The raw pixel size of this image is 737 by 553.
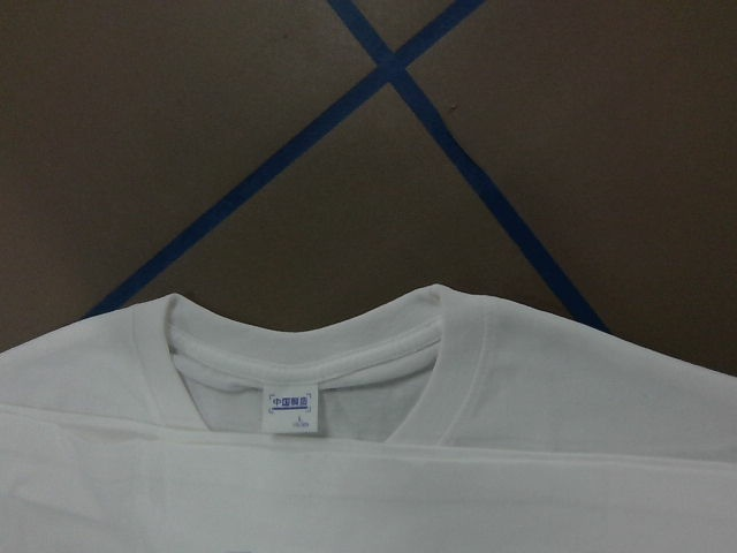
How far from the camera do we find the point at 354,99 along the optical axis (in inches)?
11.04

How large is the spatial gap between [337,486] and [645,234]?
197 mm

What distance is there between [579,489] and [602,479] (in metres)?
0.011

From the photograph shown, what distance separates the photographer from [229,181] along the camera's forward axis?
0.959ft

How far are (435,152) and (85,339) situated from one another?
0.220 metres

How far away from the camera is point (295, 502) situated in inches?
11.02

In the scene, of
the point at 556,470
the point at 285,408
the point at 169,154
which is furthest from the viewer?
the point at 169,154

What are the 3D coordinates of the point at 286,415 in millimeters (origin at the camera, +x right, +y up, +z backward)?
(-44, -73, -277)

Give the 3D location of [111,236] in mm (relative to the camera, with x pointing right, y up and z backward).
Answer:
(-148, 22, -304)

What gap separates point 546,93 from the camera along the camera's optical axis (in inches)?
10.32

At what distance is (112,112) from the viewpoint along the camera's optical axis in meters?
0.306

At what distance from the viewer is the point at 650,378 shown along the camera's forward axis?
0.245 m

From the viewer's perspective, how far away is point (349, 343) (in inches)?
10.79

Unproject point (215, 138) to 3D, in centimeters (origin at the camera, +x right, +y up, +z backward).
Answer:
(-8.5, 7.5, -29.4)

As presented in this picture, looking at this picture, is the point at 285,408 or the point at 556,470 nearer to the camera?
the point at 556,470

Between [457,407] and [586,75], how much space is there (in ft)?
0.574

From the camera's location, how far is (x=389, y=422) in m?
0.272

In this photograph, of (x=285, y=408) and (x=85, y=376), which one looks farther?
(x=85, y=376)

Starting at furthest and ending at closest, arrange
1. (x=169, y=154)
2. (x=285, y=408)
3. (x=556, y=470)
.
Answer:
(x=169, y=154)
(x=285, y=408)
(x=556, y=470)

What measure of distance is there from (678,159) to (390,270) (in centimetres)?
14.7

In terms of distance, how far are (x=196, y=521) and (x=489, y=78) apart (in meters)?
0.281

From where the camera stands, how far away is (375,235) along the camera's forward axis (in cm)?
27.8

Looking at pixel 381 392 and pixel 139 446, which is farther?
pixel 139 446
